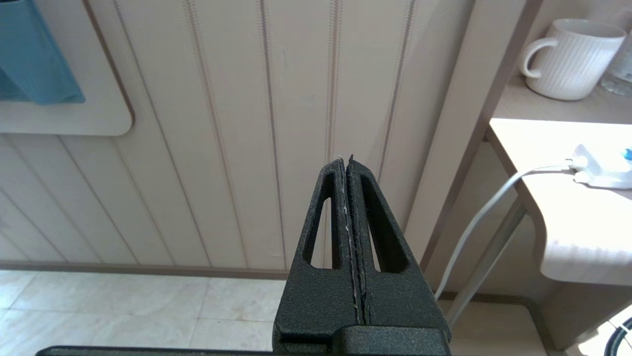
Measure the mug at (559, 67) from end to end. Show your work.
Physical size ≈ 12.3 cm
Opposite edges: (542, 94), (589, 20)
Size in the image = sqrt((589 - 542)^2 + (94 - 20)^2) = 88 px
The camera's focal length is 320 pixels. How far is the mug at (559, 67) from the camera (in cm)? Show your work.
Distance = focal length * physical size / size in the image = 320 * 12.3 / 88 = 44.7 cm
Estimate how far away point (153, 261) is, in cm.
92.5
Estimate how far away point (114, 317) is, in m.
0.853
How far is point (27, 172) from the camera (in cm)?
71.1
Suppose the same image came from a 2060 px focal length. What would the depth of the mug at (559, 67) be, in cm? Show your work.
Distance = focal length * physical size / size in the image = 2060 * 12.3 / 88 = 287.9 cm
